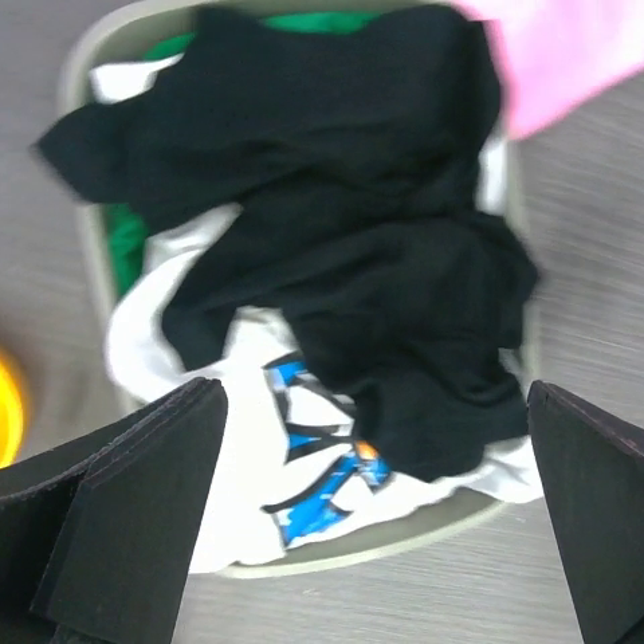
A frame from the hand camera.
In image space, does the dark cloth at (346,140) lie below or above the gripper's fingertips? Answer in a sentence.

In the 2D image, the dark cloth at (346,140) is above the gripper's fingertips.

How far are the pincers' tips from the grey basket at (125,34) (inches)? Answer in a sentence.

The grey basket at (125,34) lies roughly 10.8 in from the fingertips.

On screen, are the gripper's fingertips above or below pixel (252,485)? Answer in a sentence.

The gripper's fingertips appear above pixel (252,485) in the picture.

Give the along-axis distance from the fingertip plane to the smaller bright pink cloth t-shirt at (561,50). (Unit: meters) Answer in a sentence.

Moving straight along its axis, the tool tip reaches the level of the smaller bright pink cloth t-shirt at (561,50) after 0.296 m.

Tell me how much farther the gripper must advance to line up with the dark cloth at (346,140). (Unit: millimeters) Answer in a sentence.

In the pointing direction, the distance still to close between the jaws and the dark cloth at (346,140) is 172 mm.

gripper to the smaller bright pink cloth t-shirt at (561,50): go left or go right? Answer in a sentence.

The smaller bright pink cloth t-shirt at (561,50) is positioned to the gripper's right.

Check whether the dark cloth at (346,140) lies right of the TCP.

no

